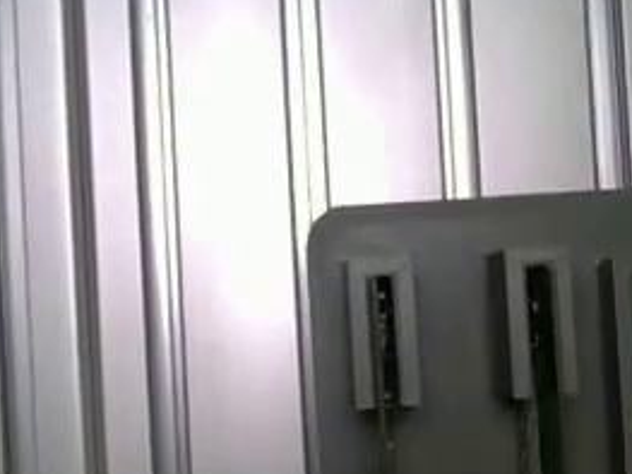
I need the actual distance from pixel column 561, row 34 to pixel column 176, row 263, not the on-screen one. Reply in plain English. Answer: Around 118 millimetres.
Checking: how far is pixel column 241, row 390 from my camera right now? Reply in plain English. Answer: Close to 243 millimetres.
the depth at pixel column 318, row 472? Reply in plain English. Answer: I'd say 240 millimetres.
